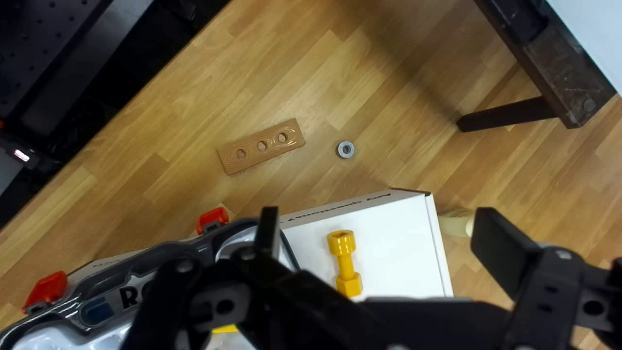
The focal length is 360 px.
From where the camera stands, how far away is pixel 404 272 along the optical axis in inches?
16.31

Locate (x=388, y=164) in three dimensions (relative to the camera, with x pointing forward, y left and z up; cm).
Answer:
(51.8, -11.2, 1.8)

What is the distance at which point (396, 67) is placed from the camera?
517mm

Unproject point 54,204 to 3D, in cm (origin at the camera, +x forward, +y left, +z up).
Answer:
(43.9, 31.6, -3.4)

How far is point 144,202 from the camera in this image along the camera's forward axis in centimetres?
45.8

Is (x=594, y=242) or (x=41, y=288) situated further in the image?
(x=594, y=242)

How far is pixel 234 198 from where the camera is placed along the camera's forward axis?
480 millimetres

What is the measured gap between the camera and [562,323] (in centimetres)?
8.0

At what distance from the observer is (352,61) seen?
505 millimetres

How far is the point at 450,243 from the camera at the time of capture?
0.539 meters

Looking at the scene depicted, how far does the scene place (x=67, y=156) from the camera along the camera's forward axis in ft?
1.495

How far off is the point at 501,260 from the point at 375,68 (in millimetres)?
419

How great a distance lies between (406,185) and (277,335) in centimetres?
45.1

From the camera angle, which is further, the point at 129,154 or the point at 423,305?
the point at 129,154

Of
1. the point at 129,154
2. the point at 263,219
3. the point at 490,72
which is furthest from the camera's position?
the point at 490,72

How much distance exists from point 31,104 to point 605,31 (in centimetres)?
62.0

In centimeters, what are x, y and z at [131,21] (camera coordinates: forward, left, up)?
(44.5, 22.4, 19.4)

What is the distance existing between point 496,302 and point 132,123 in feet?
1.926

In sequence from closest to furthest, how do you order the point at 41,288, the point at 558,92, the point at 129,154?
the point at 41,288 < the point at 558,92 < the point at 129,154

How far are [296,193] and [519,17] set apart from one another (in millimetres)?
320

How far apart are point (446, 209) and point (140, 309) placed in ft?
1.661

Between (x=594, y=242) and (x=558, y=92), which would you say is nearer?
(x=558, y=92)

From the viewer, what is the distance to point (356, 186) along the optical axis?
20.09 inches
